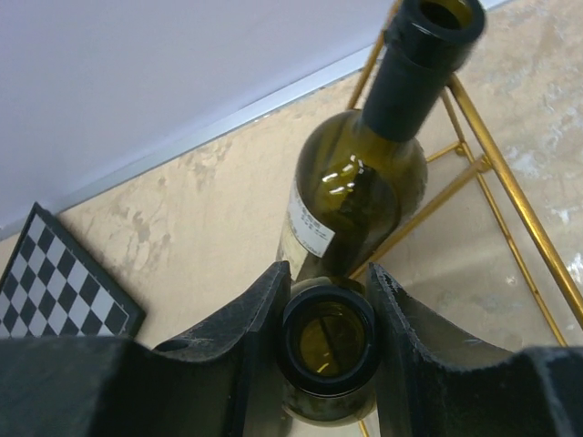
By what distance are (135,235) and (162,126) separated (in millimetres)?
157

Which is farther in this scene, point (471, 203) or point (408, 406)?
point (471, 203)

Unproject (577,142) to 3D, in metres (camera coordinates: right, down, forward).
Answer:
(0.233, -0.062, 0.298)

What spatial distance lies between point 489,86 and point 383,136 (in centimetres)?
23.9

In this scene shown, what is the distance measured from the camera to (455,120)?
35.4 centimetres

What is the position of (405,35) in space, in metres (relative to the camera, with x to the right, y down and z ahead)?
(0.038, -0.060, 0.127)

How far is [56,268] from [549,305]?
2.120ft

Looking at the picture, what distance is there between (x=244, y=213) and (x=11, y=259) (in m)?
0.468

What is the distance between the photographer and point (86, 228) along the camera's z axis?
25.04 inches

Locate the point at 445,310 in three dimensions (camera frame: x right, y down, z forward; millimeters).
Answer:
(136, 82, 335)

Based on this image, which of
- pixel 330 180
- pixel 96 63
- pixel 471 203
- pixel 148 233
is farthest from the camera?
pixel 148 233

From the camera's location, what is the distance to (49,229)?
65.0 centimetres

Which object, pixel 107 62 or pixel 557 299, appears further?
pixel 107 62

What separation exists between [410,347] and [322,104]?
394 mm

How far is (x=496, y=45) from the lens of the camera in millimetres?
345

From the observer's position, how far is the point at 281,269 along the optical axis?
13.3 cm

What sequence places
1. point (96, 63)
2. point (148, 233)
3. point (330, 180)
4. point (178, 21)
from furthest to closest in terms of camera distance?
point (148, 233)
point (96, 63)
point (178, 21)
point (330, 180)

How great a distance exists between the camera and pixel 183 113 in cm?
51.1

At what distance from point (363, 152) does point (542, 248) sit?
0.090 meters

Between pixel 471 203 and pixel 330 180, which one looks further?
pixel 471 203

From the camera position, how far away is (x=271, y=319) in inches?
3.96

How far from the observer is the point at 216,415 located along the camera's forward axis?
0.062 metres

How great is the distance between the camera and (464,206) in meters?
0.340
